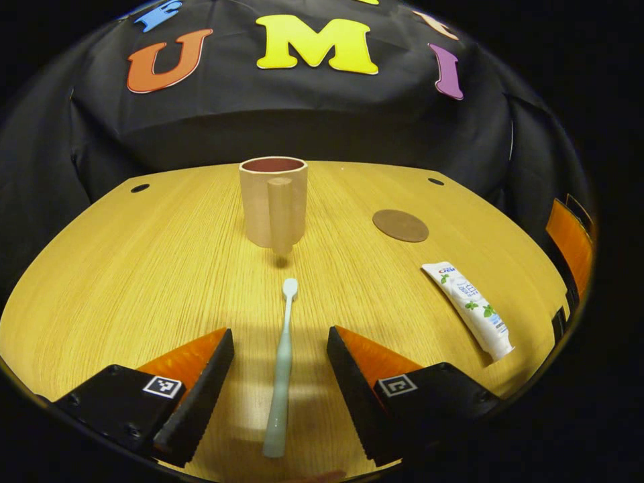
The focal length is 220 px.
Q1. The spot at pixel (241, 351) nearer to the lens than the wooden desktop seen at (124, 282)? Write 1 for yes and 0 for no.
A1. 1

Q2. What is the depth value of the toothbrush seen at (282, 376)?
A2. 12.0cm

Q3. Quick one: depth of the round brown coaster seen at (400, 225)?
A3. 31.2cm

